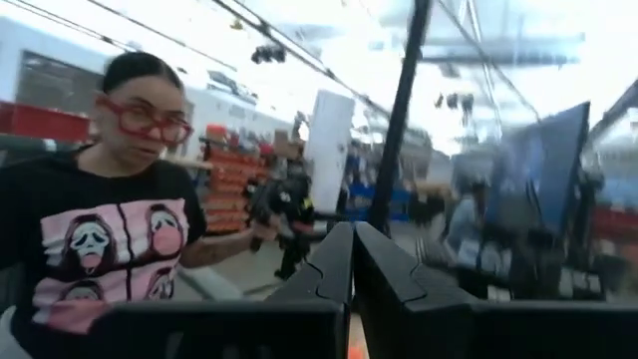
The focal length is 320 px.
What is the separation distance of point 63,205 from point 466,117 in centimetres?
446.5

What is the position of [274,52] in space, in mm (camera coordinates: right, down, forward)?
(-672, -1747, 4453)

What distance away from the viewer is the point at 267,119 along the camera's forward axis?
14.777ft

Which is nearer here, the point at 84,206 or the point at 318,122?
the point at 84,206

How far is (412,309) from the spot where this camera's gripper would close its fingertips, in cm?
5.3

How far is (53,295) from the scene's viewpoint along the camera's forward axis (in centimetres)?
59.7

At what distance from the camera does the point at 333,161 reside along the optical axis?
3.984 m

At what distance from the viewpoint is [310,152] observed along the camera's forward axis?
155.75 inches

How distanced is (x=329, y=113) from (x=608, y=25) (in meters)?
3.166

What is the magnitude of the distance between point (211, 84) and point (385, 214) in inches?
153.85

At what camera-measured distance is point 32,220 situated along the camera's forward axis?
22.09 inches

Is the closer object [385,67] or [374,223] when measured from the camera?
[374,223]

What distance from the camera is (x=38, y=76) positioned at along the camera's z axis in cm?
328.1

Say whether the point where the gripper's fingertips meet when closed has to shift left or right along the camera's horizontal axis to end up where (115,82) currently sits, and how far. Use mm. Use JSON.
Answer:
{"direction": "left", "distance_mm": 408}

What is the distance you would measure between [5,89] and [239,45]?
2.478 metres

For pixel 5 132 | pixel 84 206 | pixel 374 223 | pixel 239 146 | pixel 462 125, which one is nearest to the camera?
pixel 84 206

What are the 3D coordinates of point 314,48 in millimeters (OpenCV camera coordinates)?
(-123, -1825, 4510)

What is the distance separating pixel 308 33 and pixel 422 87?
1700mm

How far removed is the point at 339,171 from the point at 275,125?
4.068ft

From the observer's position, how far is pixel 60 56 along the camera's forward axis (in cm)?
338.7

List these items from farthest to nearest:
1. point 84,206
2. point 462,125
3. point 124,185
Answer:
point 462,125 → point 124,185 → point 84,206

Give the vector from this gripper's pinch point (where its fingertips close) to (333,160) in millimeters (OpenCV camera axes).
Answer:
(114, -251, 3877)

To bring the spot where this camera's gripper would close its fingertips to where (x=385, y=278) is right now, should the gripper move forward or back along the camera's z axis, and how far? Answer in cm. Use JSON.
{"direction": "back", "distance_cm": 4.0}

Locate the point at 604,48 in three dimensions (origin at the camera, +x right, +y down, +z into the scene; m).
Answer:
(3.086, -1.433, 3.514)

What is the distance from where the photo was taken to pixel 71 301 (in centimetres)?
61.1

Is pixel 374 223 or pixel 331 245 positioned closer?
pixel 331 245

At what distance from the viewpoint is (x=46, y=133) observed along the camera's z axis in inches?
92.33
